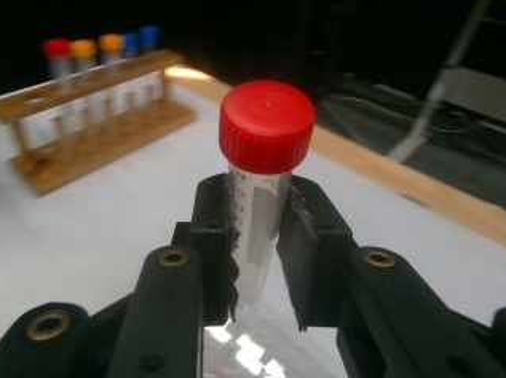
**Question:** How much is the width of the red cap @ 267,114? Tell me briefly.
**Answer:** The true width of the red cap @ 267,114 is 1.7 cm.

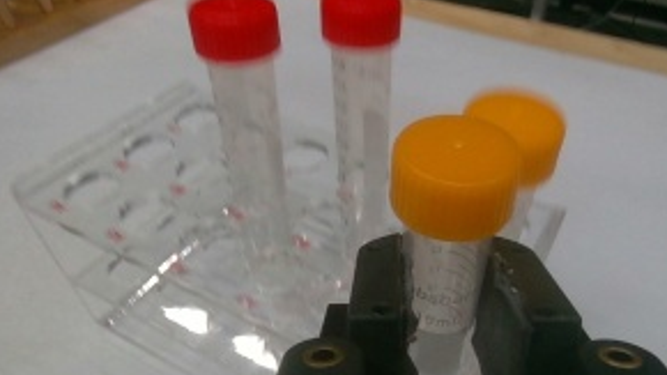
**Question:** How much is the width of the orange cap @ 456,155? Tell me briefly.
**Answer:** The true width of the orange cap @ 456,155 is 1.6 cm.

